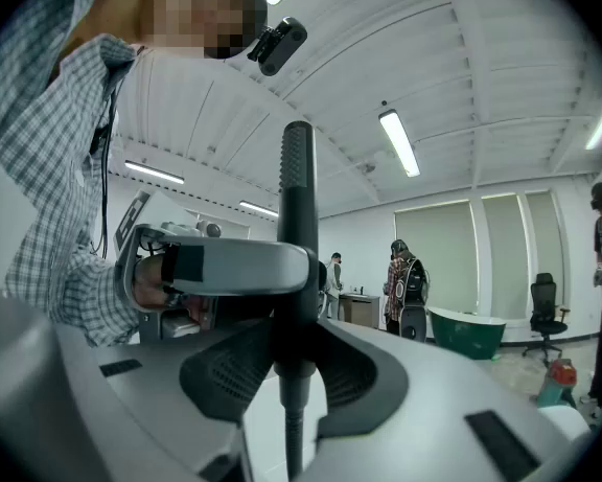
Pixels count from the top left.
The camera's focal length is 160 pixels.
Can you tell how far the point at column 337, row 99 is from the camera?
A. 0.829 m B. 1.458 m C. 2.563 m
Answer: B
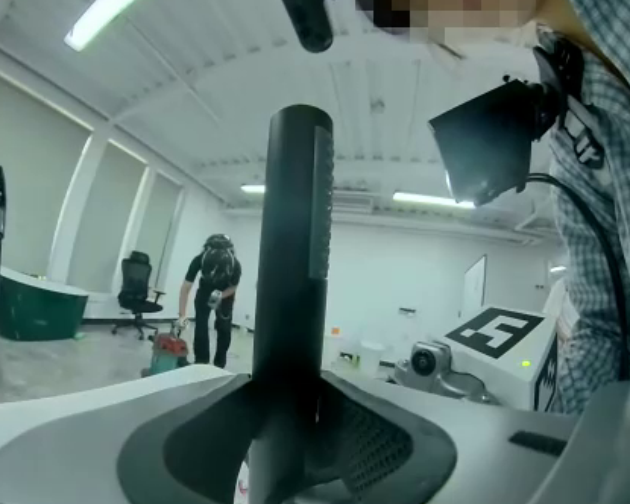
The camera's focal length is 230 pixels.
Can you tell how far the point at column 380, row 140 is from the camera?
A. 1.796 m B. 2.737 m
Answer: B
